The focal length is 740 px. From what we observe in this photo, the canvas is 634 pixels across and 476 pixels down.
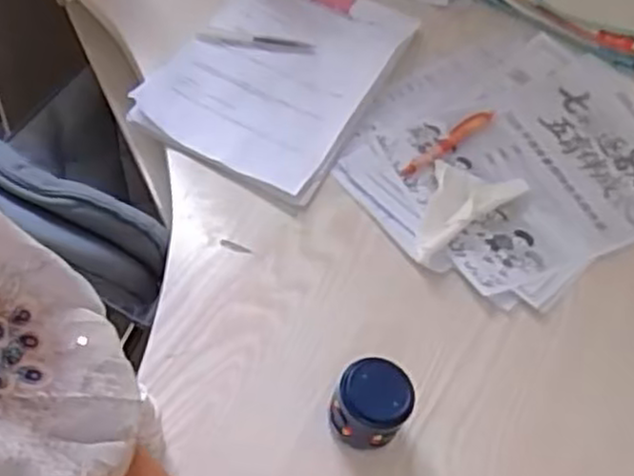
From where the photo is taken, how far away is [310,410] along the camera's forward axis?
0.63 meters

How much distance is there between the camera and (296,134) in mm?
776

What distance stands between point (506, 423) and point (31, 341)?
0.43 m

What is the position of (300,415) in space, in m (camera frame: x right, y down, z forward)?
(-0.015, 0.148, 0.627)

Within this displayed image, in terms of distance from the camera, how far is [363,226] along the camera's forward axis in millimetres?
740

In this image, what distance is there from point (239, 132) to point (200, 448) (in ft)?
1.09

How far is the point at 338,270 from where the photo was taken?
71.2 centimetres

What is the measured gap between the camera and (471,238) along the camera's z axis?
0.75 metres

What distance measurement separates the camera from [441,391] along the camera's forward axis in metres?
0.66

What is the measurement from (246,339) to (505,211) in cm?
29.2

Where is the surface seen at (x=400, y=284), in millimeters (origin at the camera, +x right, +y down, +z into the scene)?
(75, 43, 706)

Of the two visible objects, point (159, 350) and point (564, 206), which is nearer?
point (159, 350)

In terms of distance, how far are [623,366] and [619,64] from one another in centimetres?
36.9

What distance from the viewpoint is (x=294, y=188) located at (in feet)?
2.38

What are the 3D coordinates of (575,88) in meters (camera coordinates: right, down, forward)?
(0.277, -0.165, 0.864)

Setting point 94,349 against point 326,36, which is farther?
point 326,36

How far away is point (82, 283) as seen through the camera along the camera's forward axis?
15.42 inches

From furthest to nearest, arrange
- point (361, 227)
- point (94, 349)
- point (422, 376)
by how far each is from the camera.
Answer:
1. point (361, 227)
2. point (422, 376)
3. point (94, 349)

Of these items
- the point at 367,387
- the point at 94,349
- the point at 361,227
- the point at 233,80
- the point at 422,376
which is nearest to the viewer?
the point at 94,349

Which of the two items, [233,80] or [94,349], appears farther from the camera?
[233,80]

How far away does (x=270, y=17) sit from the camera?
2.867 ft

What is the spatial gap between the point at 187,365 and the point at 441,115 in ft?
1.29

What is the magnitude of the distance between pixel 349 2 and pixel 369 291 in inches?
15.15
